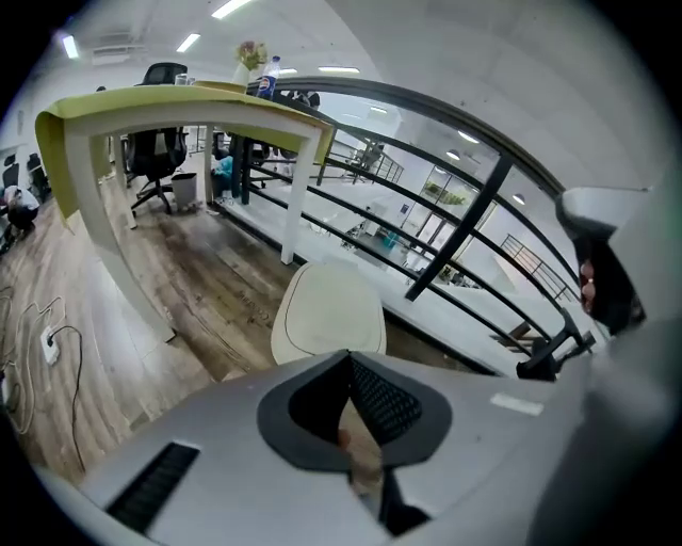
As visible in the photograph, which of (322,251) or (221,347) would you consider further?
(322,251)

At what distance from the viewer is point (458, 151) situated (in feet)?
12.48

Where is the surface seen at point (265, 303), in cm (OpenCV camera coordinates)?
(-36.4, 14.5, 70.3)

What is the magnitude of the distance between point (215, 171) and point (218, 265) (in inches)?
36.83

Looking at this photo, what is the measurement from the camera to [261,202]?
47.61 inches

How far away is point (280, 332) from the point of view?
10.07 inches

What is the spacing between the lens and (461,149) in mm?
3706

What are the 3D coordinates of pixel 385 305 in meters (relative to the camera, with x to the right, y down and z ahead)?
(0.219, 0.175, 0.827)

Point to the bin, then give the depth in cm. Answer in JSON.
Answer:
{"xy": [328, 310], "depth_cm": 31.3}

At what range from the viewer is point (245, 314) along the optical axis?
62.9 cm

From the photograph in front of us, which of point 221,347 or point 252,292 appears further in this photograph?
point 252,292

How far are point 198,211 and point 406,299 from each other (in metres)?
1.72

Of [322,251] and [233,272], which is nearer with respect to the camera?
[233,272]

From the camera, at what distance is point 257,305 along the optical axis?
0.68 m

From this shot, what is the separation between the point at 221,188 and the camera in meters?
1.09

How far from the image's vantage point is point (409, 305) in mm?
873

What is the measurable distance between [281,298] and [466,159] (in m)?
6.50

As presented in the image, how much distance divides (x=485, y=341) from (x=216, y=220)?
214.8 cm
